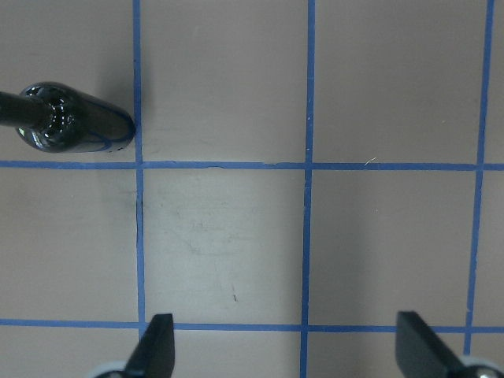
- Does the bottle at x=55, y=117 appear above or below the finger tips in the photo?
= above
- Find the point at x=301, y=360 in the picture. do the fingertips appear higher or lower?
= higher
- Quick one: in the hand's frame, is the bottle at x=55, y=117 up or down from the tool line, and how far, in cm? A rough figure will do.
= 11 up
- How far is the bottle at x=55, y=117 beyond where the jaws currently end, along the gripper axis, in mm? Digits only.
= 198
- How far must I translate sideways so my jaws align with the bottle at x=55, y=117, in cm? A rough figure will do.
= 20 left
